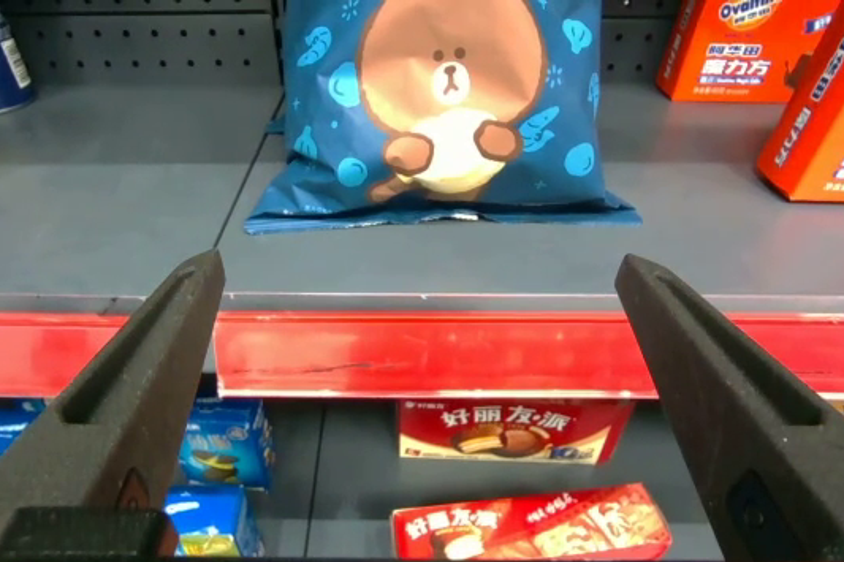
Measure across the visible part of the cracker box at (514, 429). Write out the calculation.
Actual size ≈ 24.5 cm
Opposite edges: (399, 427), (620, 432)
Size in the image = √((620 − 399)² + (432 − 427)²) = 221 px
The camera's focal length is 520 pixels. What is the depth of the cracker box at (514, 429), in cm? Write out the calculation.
Distance = focal length × actual size ÷ size in the image = 520 × 24.5 ÷ 221 = 57.6 cm
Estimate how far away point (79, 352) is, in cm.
24.5
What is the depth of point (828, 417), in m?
0.08
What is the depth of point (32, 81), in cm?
47.7
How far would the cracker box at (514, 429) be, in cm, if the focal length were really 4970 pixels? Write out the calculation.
Distance = focal length × actual size ÷ size in the image = 4970 × 24.5 ÷ 221 = 551.0 cm
